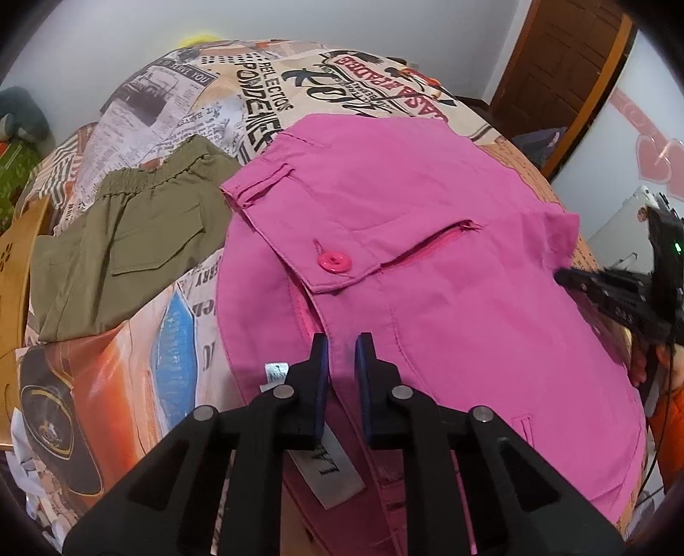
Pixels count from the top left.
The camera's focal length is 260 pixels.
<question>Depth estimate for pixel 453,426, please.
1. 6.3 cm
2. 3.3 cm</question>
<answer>1.</answer>
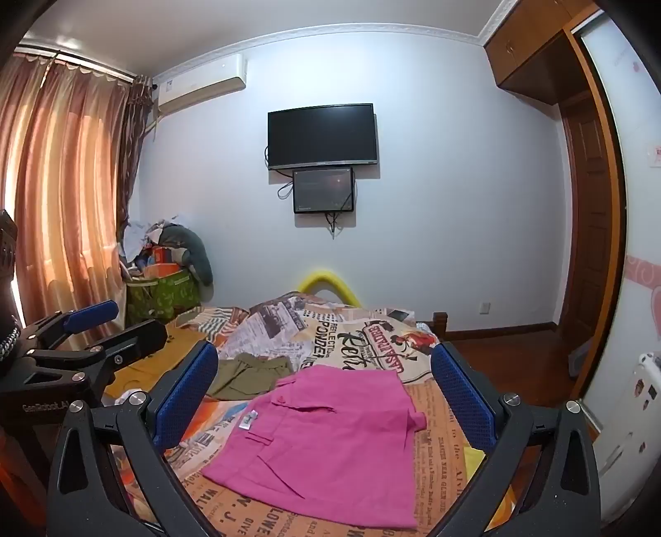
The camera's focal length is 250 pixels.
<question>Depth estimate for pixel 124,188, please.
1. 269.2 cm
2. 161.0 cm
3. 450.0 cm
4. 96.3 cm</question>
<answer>2.</answer>
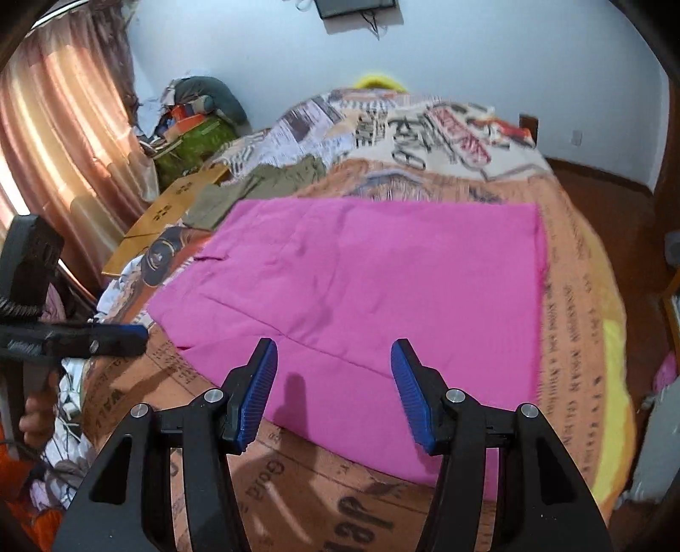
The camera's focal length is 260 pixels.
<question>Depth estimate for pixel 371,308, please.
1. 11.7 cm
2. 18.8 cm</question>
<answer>2.</answer>
